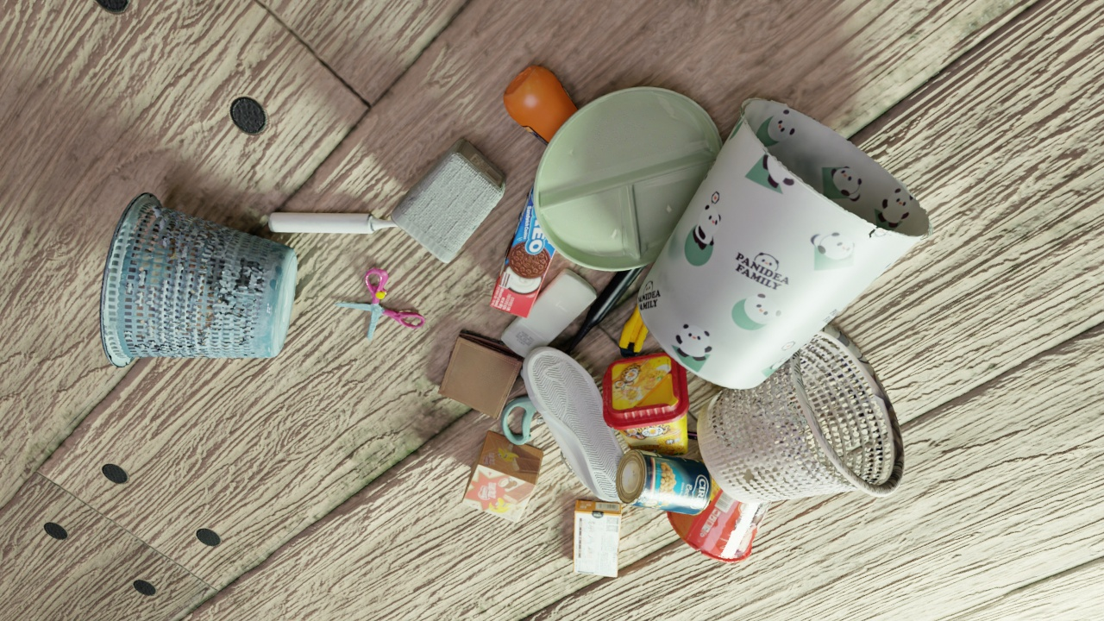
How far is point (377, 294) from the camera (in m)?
1.106
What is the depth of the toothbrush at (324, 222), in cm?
103.7
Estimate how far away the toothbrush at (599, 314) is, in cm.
106.0
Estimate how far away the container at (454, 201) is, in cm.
95.8
